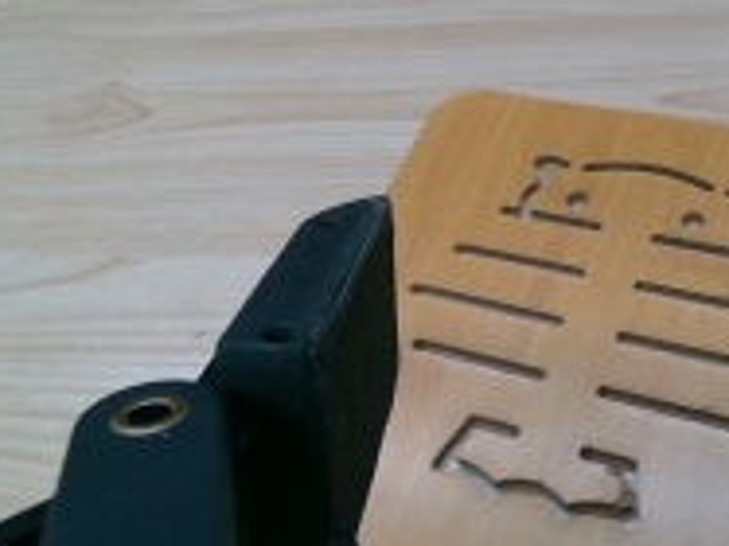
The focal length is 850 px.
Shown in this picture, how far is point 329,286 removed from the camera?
87mm

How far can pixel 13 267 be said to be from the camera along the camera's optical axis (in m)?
0.28

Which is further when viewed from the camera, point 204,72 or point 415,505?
point 204,72

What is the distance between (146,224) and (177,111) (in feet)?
0.16

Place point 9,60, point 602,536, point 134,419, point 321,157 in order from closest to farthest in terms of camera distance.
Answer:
point 134,419, point 602,536, point 321,157, point 9,60

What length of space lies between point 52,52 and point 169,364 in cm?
16.6

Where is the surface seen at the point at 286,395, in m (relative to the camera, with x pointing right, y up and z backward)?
(-0.007, -0.011, -0.078)

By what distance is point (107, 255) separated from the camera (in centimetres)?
26.7

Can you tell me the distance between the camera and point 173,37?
32.8cm

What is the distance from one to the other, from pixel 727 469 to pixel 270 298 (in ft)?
0.41

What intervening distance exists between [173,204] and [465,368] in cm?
11.4

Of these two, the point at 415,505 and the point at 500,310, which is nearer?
the point at 415,505

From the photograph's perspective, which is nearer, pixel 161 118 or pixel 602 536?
pixel 602 536

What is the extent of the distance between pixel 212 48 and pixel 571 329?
7.12 inches

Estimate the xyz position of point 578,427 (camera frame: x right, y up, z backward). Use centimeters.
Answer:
(4.9, -3.5, -18.8)

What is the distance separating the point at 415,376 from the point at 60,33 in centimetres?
22.5

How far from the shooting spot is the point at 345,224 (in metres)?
0.10

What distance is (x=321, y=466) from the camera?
0.08 meters

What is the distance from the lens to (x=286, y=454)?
0.08 metres

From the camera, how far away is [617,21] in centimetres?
26.4

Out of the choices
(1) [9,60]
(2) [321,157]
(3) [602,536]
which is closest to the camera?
(3) [602,536]

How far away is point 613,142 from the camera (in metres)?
0.23

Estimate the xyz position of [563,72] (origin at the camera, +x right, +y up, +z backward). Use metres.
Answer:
(0.062, 0.063, -0.258)
